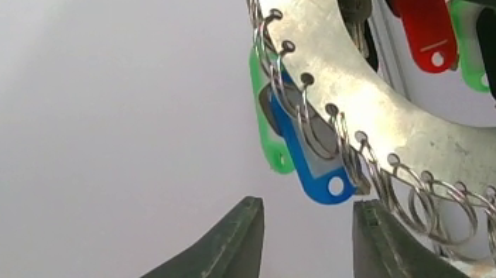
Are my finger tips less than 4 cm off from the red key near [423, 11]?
no
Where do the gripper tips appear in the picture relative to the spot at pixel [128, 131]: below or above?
below
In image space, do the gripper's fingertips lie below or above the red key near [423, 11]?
below
